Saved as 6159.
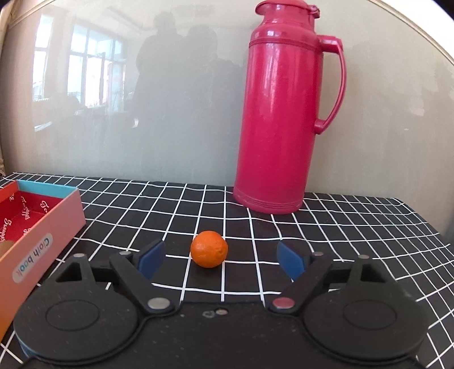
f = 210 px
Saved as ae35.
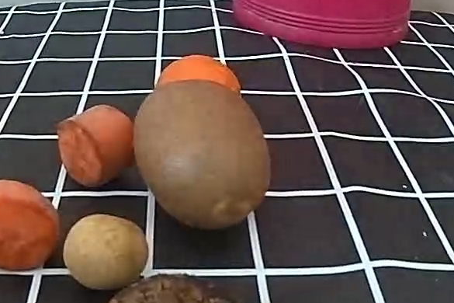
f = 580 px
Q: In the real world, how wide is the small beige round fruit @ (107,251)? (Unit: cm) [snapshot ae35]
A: approximately 2.8 cm
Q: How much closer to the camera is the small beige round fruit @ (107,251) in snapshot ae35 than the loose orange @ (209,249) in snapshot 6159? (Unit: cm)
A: 3.0 cm
